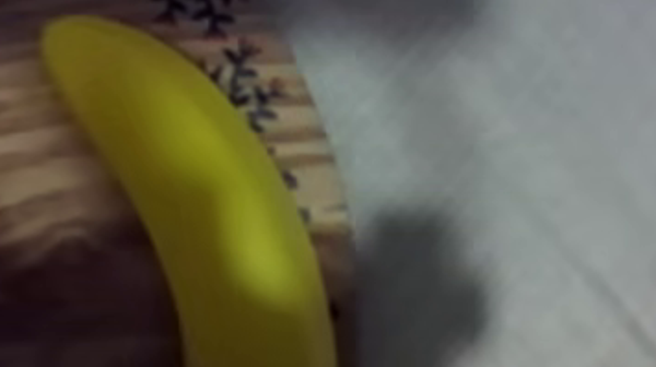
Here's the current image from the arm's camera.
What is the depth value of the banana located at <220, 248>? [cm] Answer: around 13.5 centimetres
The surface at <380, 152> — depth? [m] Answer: around 0.184 metres
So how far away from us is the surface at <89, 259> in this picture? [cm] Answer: around 16.4 centimetres
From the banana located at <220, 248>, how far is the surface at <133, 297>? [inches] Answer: around 1.7 inches
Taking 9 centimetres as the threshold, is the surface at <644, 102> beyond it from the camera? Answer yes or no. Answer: yes
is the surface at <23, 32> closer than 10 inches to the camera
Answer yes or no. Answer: yes
